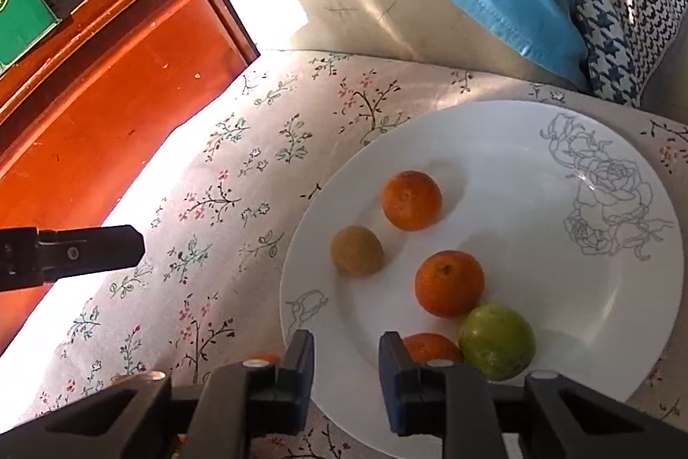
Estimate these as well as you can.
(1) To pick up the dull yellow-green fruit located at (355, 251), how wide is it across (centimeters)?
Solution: The dull yellow-green fruit located at (355, 251) measures 2.7 cm across.
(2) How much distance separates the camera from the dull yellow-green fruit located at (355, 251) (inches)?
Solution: The range from the camera to the dull yellow-green fruit located at (355, 251) is 9.6 in.
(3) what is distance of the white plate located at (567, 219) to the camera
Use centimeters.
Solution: Looking through the camera, the white plate located at (567, 219) is about 22.2 cm away.
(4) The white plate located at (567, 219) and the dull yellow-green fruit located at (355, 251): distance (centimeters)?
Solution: The vector from the white plate located at (567, 219) to the dull yellow-green fruit located at (355, 251) has a length of 10.9 cm.
